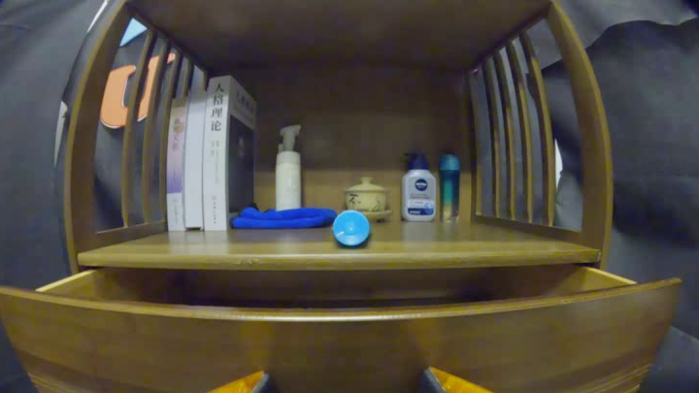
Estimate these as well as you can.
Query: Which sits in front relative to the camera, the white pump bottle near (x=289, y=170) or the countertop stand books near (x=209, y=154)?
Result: the countertop stand books
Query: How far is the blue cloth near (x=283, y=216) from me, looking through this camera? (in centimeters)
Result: 42.9cm
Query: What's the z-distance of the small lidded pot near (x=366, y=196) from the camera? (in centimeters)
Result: 49.8cm
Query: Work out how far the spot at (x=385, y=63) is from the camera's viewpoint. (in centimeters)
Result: 57.7cm
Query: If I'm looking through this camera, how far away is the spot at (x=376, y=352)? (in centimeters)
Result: 12.6cm
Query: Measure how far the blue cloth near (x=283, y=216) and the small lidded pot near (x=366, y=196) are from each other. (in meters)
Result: 0.140m
